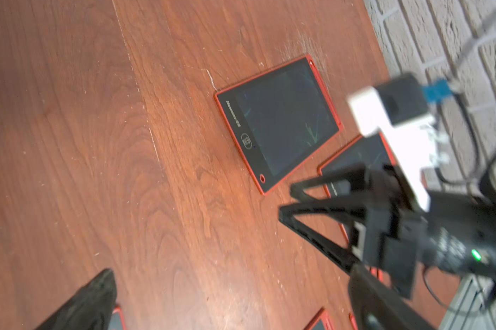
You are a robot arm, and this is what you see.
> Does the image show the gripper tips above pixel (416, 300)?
Yes
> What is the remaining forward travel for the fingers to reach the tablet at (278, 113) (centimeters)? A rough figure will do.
~27 centimeters
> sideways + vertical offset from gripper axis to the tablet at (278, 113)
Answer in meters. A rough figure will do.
Right by 0.07 meters / down by 0.04 meters
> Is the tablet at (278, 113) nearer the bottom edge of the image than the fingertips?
No
